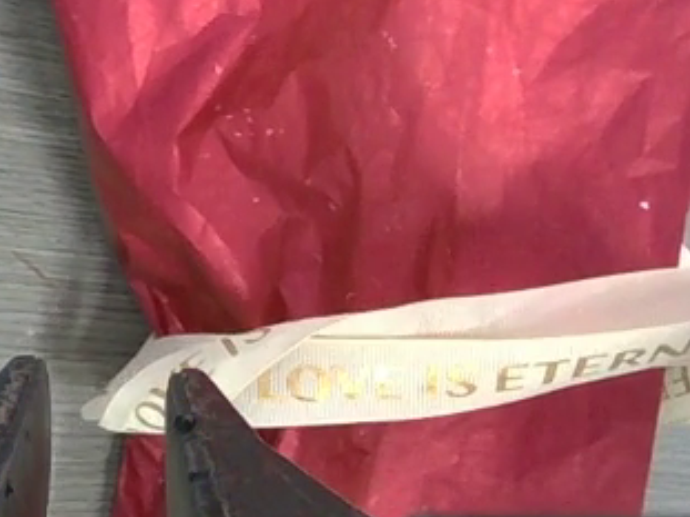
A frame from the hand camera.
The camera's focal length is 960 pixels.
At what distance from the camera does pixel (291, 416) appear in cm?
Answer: 23.1
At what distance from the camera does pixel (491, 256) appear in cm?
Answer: 30.7
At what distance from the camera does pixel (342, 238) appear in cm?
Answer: 26.4
